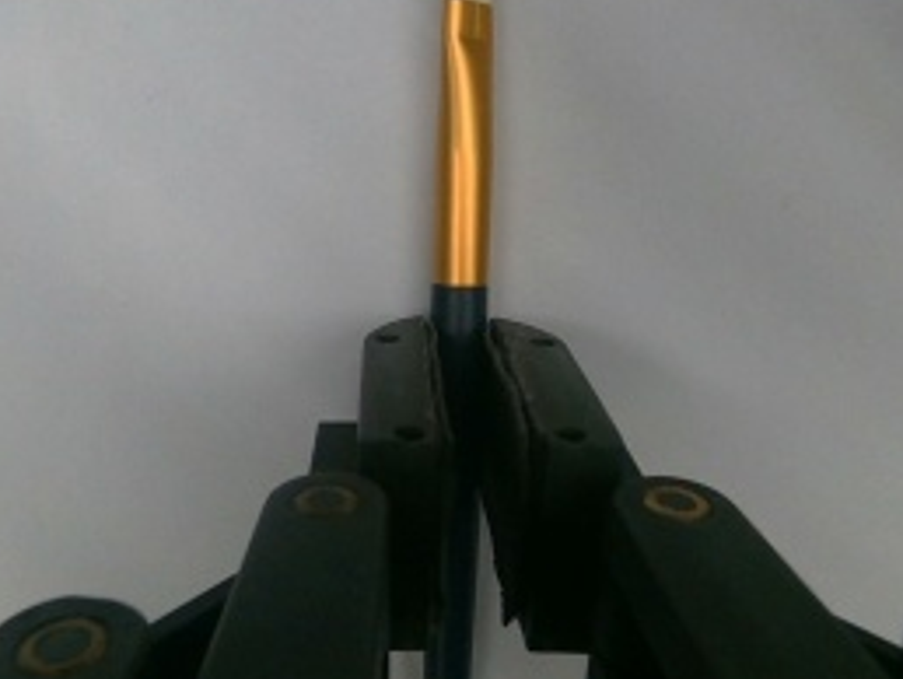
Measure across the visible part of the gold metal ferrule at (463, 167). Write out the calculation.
Actual span ~ 3.6 cm
Endpoints: (461, 285), (466, 2)
Span in pixels = sqrt((466 - 461)**2 + (285 - 2)**2) = 283 px
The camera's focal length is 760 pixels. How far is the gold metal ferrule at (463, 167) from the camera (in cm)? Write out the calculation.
Depth = focal length * actual span / span in pixels = 760 * 3.6 / 283 = 9.7 cm
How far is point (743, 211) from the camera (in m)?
0.10
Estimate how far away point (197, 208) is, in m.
0.10
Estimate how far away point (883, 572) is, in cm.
11.4
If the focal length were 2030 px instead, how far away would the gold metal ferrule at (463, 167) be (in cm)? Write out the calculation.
Depth = focal length * actual span / span in pixels = 2030 * 3.6 / 283 = 25.8 cm
